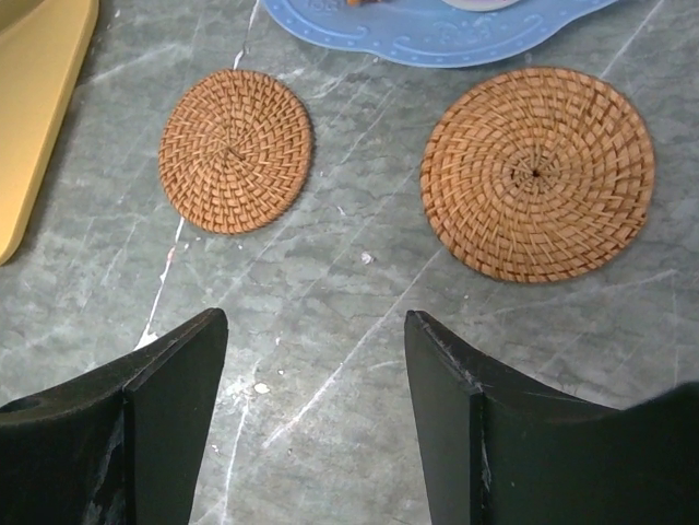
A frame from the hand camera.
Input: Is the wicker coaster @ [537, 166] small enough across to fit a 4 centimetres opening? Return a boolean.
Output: false
